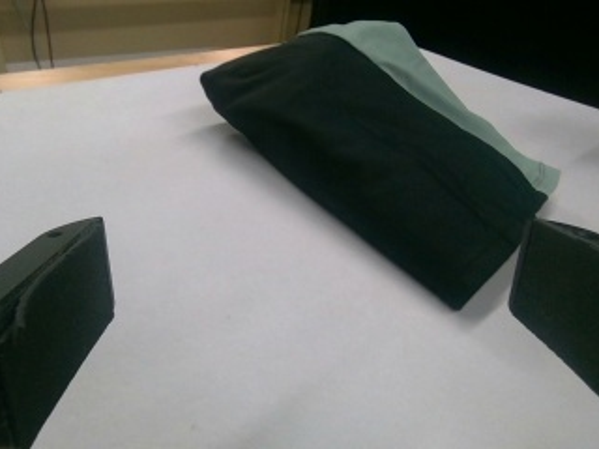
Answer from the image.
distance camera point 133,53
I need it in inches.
58.9 inches
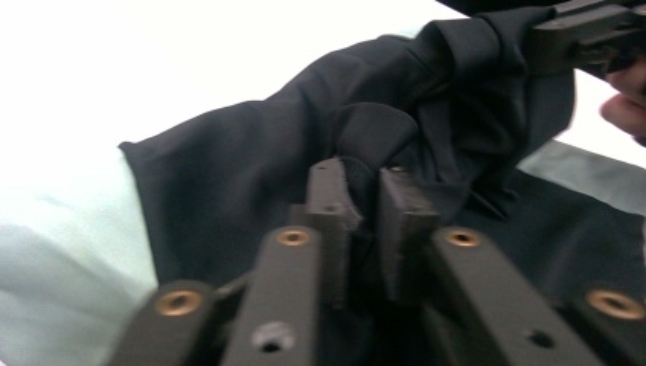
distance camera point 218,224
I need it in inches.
5.2 inches
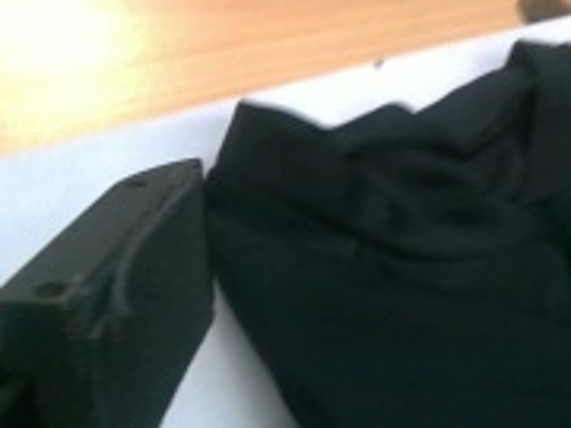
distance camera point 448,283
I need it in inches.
7.2 inches
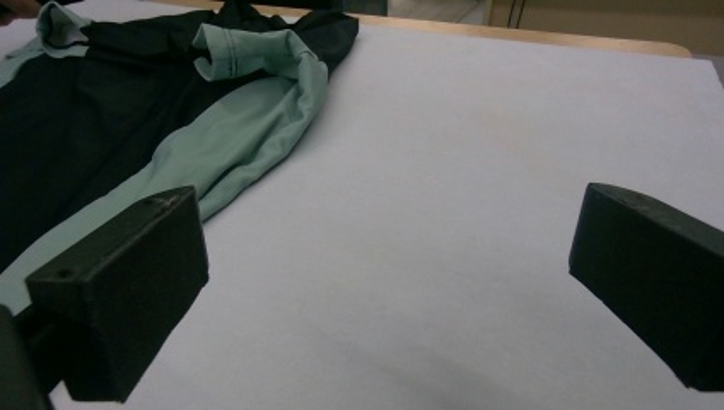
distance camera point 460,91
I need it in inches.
11.4 inches
